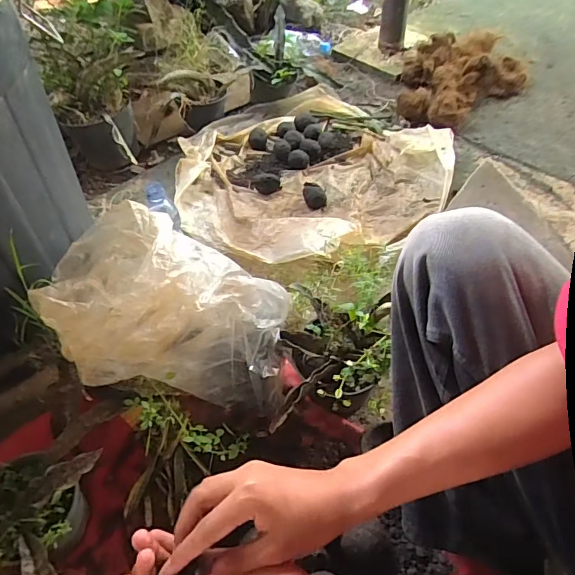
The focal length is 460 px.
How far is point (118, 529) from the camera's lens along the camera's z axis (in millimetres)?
646

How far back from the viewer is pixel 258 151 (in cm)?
124.3

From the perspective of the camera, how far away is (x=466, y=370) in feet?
1.41

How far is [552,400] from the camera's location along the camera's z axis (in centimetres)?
34.9

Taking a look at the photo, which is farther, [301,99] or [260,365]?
[301,99]

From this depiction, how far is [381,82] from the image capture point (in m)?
1.46

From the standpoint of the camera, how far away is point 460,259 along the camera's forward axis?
16.26 inches

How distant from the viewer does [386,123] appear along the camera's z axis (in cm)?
131.4

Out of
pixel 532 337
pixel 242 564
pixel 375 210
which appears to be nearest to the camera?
pixel 242 564

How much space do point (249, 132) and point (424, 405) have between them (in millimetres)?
980

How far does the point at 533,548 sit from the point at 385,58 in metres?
1.44

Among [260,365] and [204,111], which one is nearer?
[260,365]

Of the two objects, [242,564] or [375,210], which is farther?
[375,210]

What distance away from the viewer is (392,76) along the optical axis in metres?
1.49

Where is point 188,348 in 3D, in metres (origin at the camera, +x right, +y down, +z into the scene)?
(-0.139, 0.087, 0.644)

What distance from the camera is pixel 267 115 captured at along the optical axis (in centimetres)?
134.6

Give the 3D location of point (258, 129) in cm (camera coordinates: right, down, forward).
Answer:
(-8.0, -43.4, 125.7)

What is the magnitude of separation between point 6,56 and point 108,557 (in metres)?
0.66

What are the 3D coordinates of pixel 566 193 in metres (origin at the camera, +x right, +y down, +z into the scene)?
(0.648, -0.219, 1.061)

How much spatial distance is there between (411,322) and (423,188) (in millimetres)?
707

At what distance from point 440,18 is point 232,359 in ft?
5.90

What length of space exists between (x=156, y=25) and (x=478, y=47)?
1025 mm

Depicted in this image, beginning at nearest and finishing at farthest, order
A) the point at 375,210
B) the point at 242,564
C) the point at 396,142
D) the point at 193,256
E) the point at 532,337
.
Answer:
the point at 242,564, the point at 532,337, the point at 193,256, the point at 375,210, the point at 396,142
